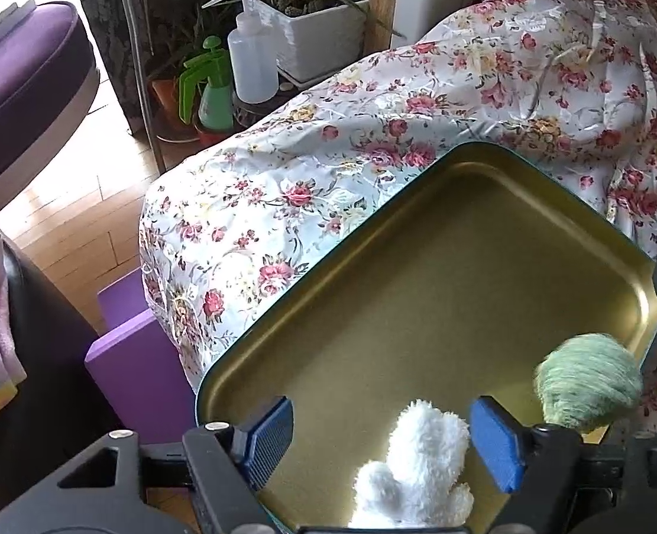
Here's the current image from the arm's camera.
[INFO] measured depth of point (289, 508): 9 inches
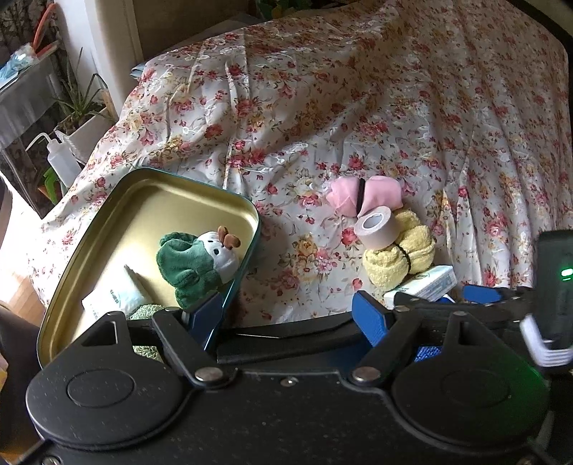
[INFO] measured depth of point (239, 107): 13 inches
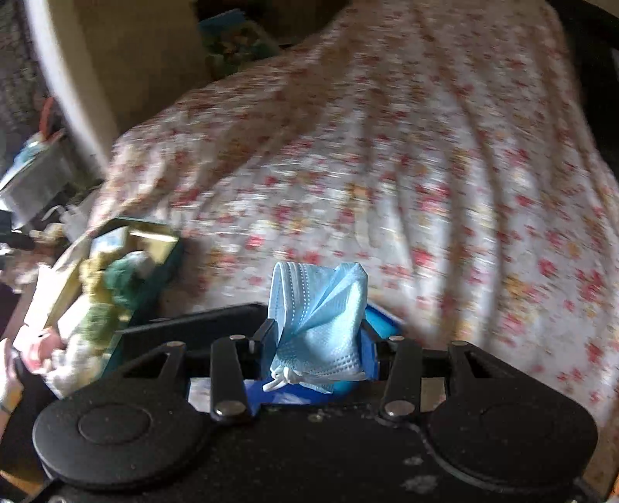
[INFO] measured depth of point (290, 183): 17 inches
